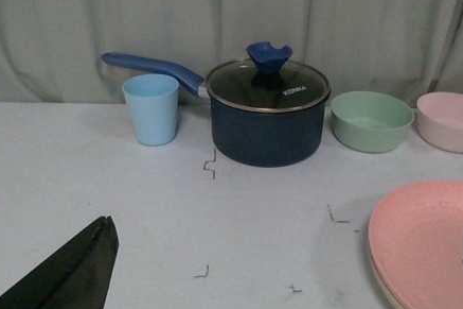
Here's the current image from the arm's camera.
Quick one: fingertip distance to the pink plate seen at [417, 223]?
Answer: 16.0 inches
